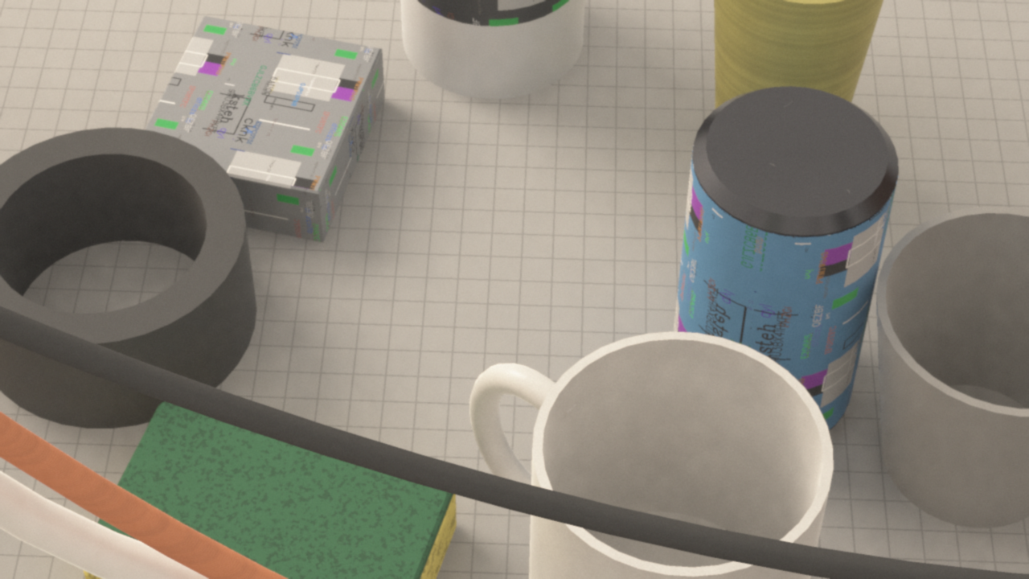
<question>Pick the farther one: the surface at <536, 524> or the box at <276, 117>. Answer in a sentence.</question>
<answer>I'd go with the box at <276, 117>.</answer>
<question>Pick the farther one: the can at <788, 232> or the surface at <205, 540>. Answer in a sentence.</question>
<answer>I'd go with the can at <788, 232>.</answer>
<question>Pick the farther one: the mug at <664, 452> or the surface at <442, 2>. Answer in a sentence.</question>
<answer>I'd go with the surface at <442, 2>.</answer>
